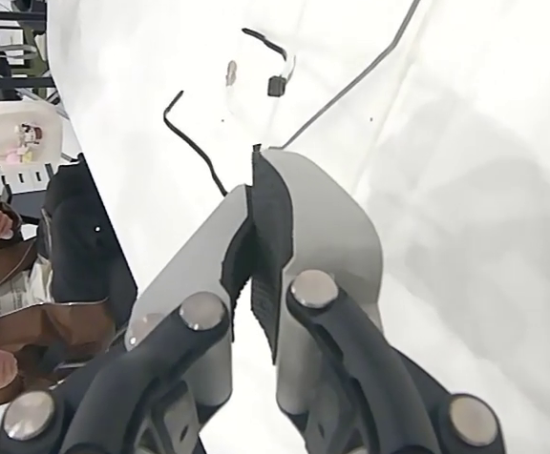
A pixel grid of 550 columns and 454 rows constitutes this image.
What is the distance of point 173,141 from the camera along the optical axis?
28.2 cm

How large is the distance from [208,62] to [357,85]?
0.108 metres

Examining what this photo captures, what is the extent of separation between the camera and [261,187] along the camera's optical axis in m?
0.112

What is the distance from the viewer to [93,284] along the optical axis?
109.8cm

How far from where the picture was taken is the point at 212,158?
0.243 meters

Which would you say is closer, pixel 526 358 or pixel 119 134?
pixel 526 358

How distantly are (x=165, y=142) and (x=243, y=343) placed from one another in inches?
5.21

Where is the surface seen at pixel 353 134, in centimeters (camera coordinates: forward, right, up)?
(15.2, 2.5, 3.0)

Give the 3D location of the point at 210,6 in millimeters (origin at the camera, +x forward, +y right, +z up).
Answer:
(212, -33, 106)

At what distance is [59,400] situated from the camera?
0.075 meters

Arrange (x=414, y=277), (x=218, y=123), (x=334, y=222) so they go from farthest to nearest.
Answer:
(x=218, y=123) > (x=414, y=277) > (x=334, y=222)

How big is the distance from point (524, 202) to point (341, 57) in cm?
7.4

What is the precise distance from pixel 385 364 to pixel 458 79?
0.077 meters

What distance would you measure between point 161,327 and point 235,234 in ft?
0.094

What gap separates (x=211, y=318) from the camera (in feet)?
0.276

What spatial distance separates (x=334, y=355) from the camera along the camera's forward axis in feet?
0.251

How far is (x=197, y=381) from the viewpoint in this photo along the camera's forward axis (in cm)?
8.3

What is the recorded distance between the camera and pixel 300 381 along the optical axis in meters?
0.088

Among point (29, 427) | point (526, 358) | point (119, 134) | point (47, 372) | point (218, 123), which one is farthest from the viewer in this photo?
point (47, 372)

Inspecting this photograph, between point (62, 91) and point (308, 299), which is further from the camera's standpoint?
point (62, 91)

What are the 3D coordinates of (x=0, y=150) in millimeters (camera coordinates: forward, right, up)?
(1764, -1106, 288)

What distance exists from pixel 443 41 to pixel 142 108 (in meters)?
0.244
